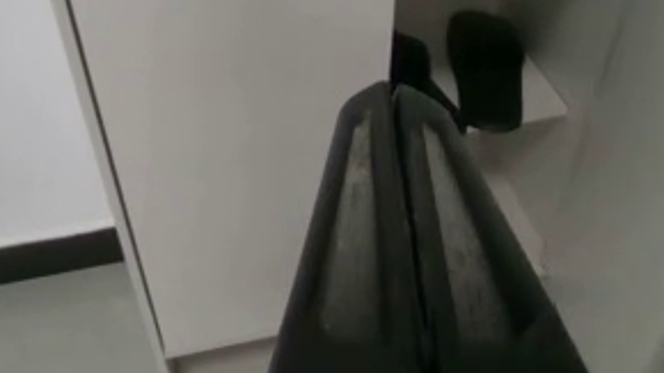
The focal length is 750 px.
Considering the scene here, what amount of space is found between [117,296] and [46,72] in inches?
13.27

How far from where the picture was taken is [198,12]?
51.0cm

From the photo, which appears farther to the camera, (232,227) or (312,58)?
(232,227)

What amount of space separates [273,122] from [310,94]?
0.037 meters

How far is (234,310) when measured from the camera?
30.67 inches

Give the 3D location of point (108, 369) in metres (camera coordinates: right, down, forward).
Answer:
(-0.279, 0.227, 0.955)

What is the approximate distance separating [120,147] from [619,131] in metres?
0.469

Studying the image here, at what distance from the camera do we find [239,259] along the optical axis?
2.367ft

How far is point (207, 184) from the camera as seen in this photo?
634 millimetres

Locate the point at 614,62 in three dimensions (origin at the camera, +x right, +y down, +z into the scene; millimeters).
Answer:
(270, -119, 712)

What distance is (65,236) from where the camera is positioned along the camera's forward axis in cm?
100.1

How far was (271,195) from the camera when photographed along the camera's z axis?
26.33 inches

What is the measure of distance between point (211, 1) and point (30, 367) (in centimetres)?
64.1

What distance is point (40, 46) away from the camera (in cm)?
79.9

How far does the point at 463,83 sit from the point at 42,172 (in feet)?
1.697

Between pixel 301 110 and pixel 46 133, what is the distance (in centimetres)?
41.4

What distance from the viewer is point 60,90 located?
0.841m

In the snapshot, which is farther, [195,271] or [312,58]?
[195,271]

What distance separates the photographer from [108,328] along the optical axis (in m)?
0.992

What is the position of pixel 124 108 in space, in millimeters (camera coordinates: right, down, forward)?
(-152, -58, 549)
